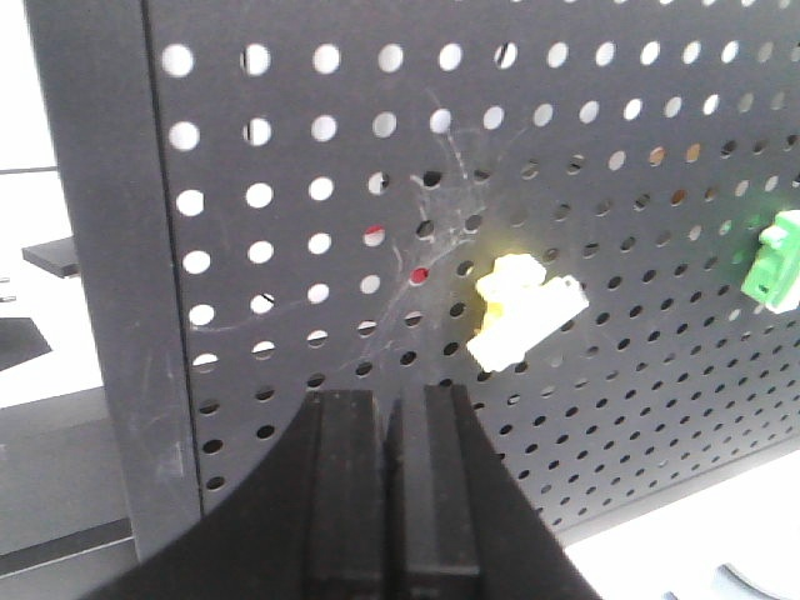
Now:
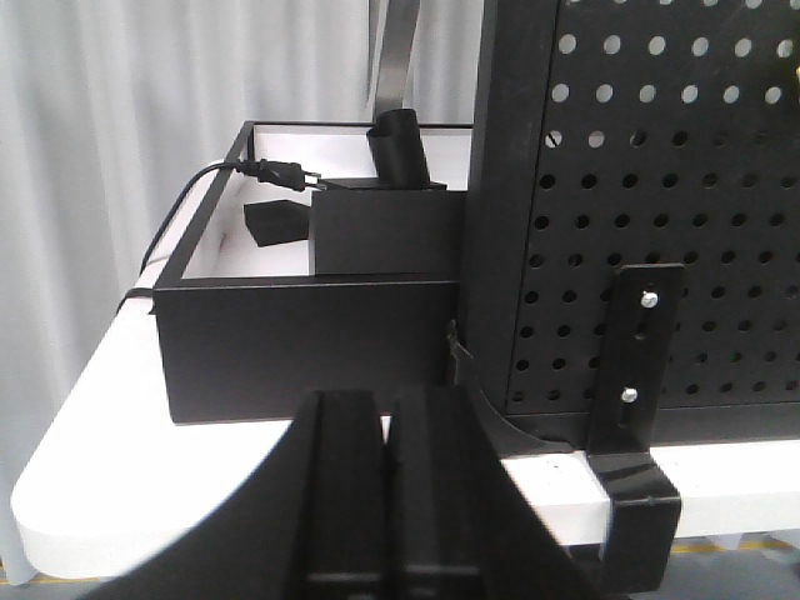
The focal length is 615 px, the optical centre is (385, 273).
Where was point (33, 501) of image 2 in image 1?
out of view
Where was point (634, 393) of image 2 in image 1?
out of view
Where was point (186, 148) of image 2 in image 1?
out of view
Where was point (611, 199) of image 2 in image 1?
hidden
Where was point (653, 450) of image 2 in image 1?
out of view
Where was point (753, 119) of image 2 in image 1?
[434, 373]
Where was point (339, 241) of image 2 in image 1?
out of view
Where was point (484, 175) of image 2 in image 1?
[133, 501]
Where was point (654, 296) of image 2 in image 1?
hidden
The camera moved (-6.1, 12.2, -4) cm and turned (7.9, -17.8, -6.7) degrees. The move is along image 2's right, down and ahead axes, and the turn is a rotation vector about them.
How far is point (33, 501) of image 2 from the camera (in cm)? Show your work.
Match in image 1: out of view, so can't triangulate
Depth ≈ 25.1 cm
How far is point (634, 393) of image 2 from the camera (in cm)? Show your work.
Match in image 1: out of view, so can't triangulate
Depth ≈ 26.7 cm
